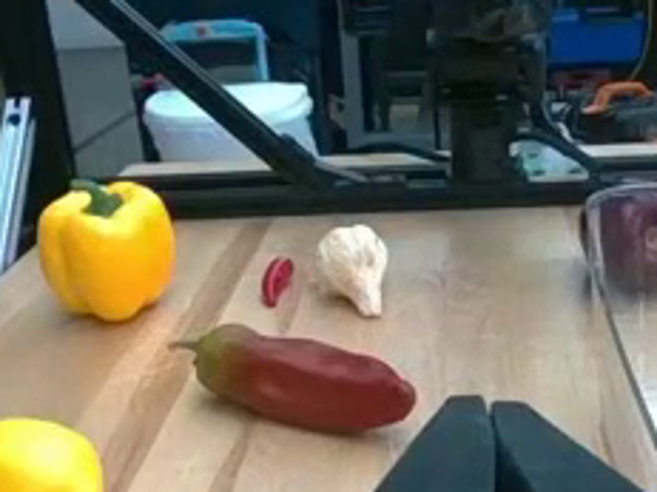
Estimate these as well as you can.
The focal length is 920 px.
Report the depth value at pixel (265, 140). -> 76.0 cm
From the camera's point of view, is pixel (476, 228) more than 100 cm away? (yes/no) -> No
distance pixel (157, 243) and pixel (476, 228) -> 24.9 cm
How far from the camera would you say pixel (564, 206) is? -> 73.9 cm
Does pixel (300, 154) appear closer to the camera than pixel (115, 482) in this picture? (yes/no) -> No
Guess how far pixel (493, 226) is from the lens. -> 70.8 cm
How far back from the lens is pixel (157, 243)? -> 58.6 cm
